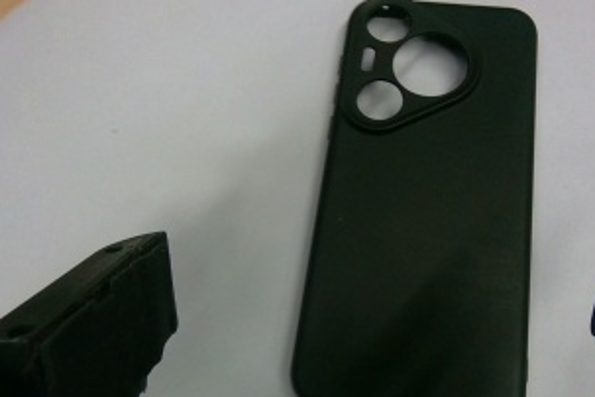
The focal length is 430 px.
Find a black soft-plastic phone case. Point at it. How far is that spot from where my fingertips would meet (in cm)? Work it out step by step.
Where the fingertips would meet: pixel (379, 262), depth ≈ 11.4 cm
Black soft-plastic phone case: pixel (415, 327), depth ≈ 14.3 cm
Ahead = object depth - fingertip depth = 14.3 - 11.4 = 2.9 cm
Right of the fingertips ≈ 1.4 cm
Down from the fingertips ≈ 2.4 cm
Total distance = √(ahead² + right² + down²) = √(2.9² + 1.4² + 2.4²) = 4.0 cm
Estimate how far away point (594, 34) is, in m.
0.177
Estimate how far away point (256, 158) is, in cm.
17.2
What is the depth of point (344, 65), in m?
0.172
